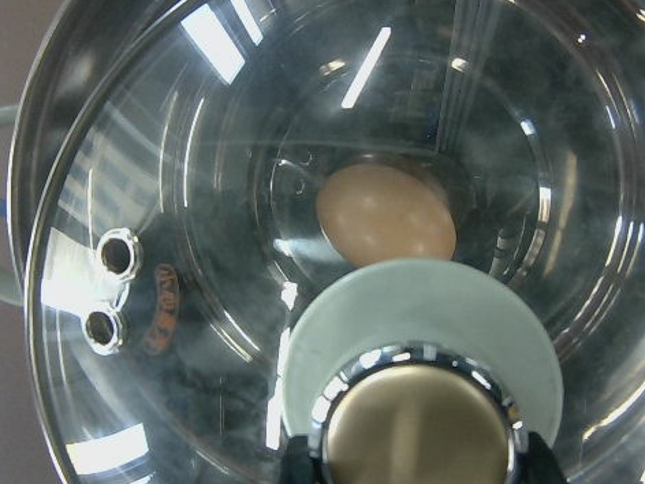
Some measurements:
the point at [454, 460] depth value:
133 mm
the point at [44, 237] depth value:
201 mm
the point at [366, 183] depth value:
261 mm
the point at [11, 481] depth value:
410 mm
